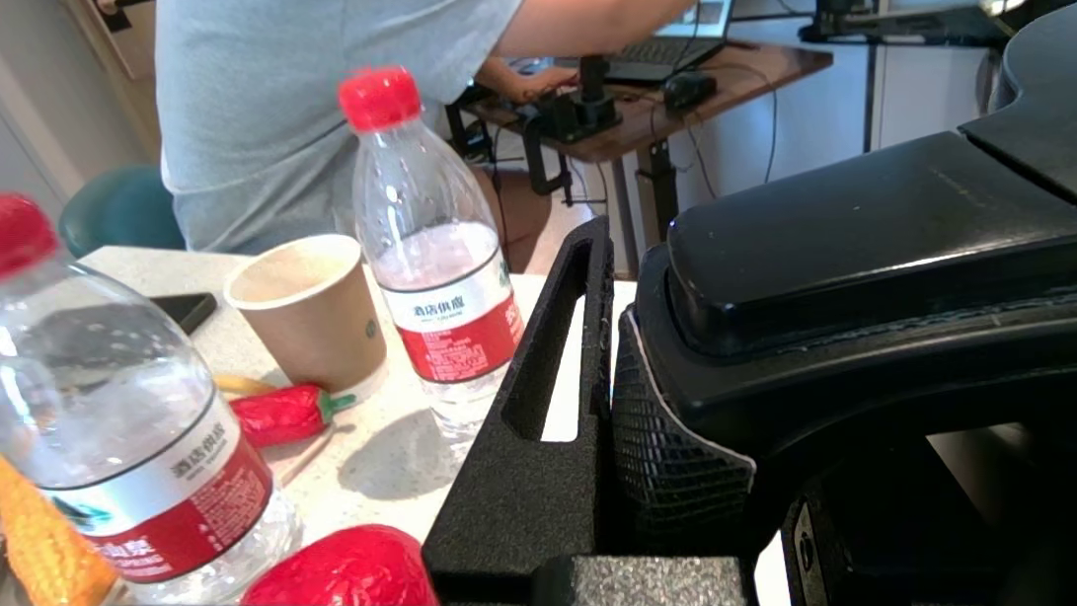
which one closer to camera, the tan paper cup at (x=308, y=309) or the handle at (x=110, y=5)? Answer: The tan paper cup
